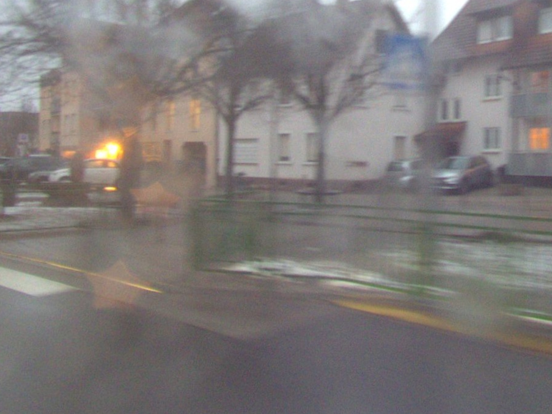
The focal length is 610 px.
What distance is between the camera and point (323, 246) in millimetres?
10102

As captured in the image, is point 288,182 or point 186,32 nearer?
point 186,32

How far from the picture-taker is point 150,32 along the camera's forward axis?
13967 millimetres

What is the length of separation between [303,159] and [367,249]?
2178 cm

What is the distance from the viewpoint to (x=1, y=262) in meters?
9.68

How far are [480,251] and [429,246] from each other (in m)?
0.95

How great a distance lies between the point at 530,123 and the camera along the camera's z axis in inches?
1052

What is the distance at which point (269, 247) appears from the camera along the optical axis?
1010cm

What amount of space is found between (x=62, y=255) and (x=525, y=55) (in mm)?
23758

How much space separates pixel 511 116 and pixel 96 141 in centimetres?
3348

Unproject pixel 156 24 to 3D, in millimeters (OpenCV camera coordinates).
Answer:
(-2570, -3932, 13750)

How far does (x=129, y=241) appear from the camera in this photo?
11.5m

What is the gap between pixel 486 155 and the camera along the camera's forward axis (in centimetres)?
3050

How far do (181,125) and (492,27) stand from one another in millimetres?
19813

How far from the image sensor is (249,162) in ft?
114

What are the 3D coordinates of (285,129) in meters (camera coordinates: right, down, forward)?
(0.57, -3.94, 32.15)

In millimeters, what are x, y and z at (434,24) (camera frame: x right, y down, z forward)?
(2147, -2387, 7871)

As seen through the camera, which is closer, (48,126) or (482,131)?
(482,131)

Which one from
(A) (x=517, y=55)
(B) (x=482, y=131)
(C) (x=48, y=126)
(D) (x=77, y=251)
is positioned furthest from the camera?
(C) (x=48, y=126)

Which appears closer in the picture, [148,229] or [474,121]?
[148,229]

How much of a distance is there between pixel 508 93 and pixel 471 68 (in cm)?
2364

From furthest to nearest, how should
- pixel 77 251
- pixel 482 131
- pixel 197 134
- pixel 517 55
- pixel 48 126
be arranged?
1. pixel 48 126
2. pixel 197 134
3. pixel 482 131
4. pixel 517 55
5. pixel 77 251

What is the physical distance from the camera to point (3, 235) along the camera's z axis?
12538 millimetres
